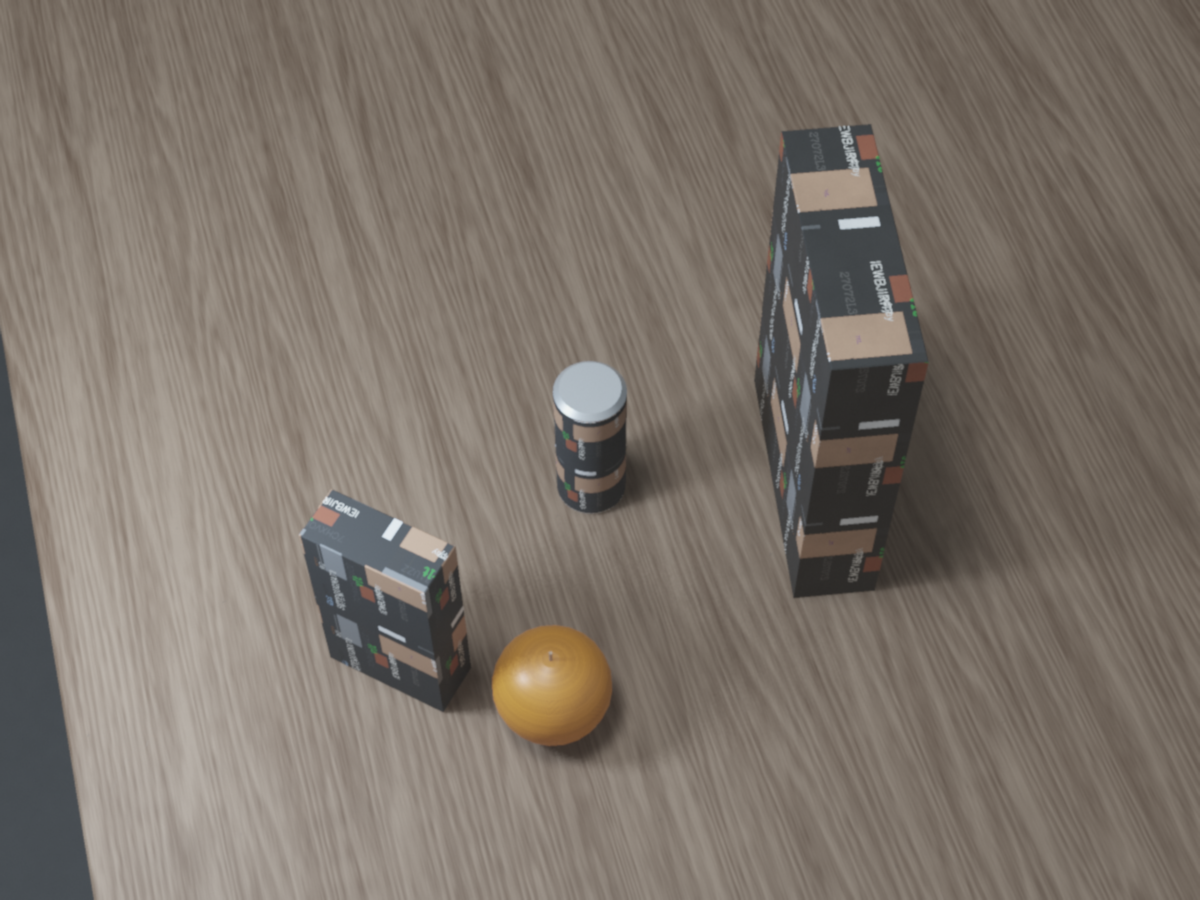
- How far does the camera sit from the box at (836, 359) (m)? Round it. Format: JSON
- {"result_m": 1.2}
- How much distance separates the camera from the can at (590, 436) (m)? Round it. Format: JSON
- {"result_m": 1.4}
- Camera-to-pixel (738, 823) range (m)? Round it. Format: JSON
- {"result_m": 1.4}
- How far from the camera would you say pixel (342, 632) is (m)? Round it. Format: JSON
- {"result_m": 1.4}
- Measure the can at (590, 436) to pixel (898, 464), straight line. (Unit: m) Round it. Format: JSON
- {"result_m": 0.2}
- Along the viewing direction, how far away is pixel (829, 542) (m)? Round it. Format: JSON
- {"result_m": 1.4}
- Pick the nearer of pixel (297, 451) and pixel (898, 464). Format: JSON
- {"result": "pixel (898, 464)"}
